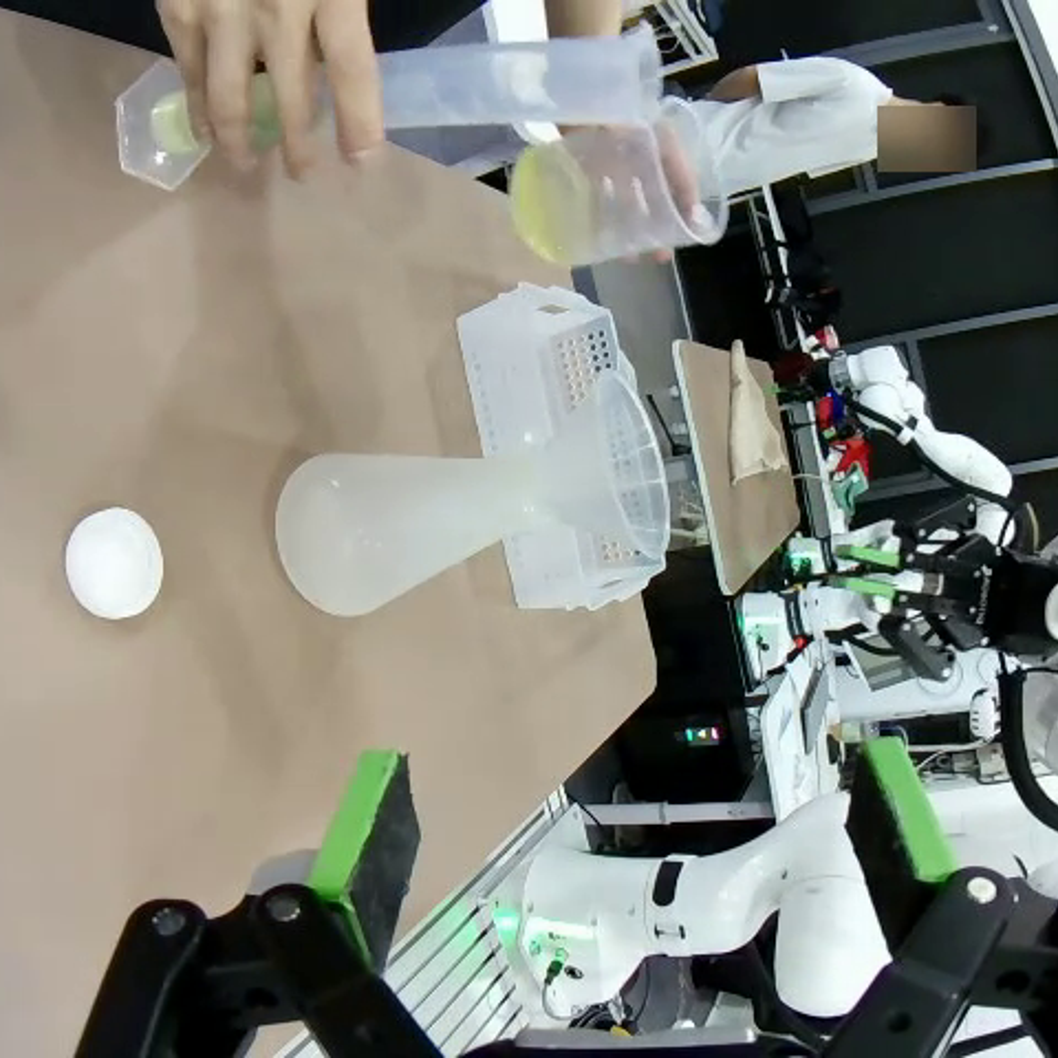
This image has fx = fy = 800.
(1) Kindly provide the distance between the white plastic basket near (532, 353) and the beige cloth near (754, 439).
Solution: roughly 1.629 meters
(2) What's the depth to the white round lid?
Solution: roughly 0.327 meters
